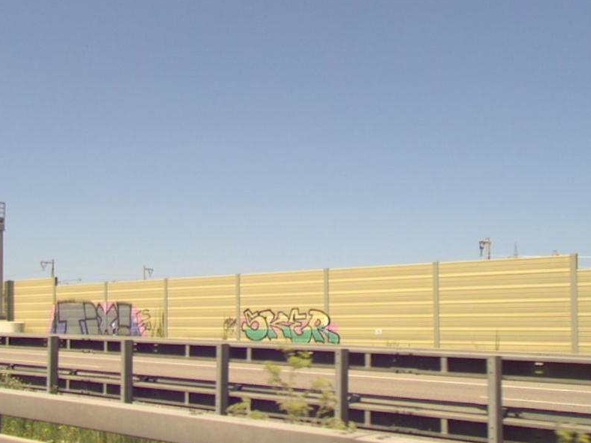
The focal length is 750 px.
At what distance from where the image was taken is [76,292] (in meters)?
42.9

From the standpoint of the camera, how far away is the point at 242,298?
115 feet

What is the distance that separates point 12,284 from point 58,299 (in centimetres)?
513

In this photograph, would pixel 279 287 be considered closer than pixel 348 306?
No

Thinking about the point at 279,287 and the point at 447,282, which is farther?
the point at 279,287

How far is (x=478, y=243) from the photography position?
154ft

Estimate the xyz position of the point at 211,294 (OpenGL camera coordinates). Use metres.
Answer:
(-4.16, -3.50, -36.32)

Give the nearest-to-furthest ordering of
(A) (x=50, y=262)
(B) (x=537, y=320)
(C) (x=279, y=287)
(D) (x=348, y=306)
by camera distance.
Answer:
1. (B) (x=537, y=320)
2. (D) (x=348, y=306)
3. (C) (x=279, y=287)
4. (A) (x=50, y=262)

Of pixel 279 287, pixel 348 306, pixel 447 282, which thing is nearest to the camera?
pixel 447 282

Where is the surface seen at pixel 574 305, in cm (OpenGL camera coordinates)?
(943, -287, -2659)

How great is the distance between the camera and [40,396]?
41.1 ft

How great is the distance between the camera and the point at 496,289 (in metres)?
28.2

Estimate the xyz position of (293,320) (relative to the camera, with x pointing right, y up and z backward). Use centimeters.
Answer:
(-14, -430, -3322)

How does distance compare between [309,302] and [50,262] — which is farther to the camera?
[50,262]

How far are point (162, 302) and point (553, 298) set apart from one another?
1953 centimetres

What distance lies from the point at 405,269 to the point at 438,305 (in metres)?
1.96

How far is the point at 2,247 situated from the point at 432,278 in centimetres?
2924

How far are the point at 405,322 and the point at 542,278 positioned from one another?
5.46 m

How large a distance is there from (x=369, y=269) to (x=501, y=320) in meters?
5.74

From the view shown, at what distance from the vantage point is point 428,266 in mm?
29826

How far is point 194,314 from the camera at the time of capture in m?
36.9

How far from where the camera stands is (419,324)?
2973cm

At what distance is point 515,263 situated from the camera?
1098 inches
